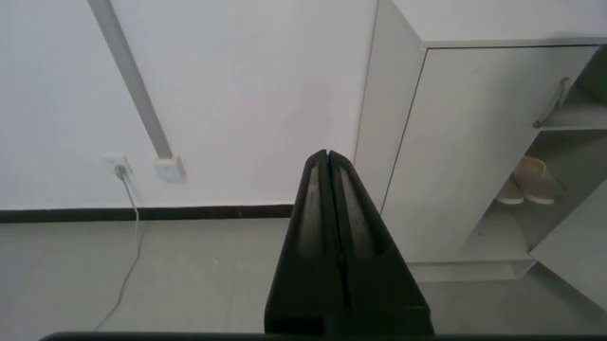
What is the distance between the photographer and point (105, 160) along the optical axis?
1.027 metres

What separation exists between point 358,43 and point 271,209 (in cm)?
70.0

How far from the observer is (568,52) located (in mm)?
489

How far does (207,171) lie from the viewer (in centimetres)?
108.3

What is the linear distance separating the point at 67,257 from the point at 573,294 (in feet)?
6.002

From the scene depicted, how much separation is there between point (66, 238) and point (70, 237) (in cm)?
1.3

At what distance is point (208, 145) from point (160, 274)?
511mm

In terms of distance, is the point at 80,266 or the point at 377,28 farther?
the point at 80,266

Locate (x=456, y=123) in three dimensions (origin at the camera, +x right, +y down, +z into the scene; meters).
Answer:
(0.286, -0.094, 0.577)

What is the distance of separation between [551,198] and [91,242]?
154.2cm

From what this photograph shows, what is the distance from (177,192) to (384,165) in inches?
30.95

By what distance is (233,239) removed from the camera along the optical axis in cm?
120.5

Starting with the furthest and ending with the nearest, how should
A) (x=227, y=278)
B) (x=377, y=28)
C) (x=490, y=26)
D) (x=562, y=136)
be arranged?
1. (x=227, y=278)
2. (x=562, y=136)
3. (x=377, y=28)
4. (x=490, y=26)

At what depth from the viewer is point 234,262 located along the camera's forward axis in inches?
45.11

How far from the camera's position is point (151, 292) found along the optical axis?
1078 millimetres

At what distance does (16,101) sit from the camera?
87.1 centimetres

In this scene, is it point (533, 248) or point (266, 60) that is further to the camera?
point (533, 248)

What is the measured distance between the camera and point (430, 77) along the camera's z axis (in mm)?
502

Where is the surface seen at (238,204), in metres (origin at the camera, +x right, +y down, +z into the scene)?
(-0.247, 0.117, 1.212)

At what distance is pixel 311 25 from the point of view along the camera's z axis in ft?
2.454

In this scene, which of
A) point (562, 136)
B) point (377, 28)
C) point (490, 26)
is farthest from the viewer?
point (562, 136)

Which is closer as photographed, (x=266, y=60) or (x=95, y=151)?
(x=266, y=60)

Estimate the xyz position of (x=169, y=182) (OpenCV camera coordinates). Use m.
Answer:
(-0.473, 0.030, 1.112)
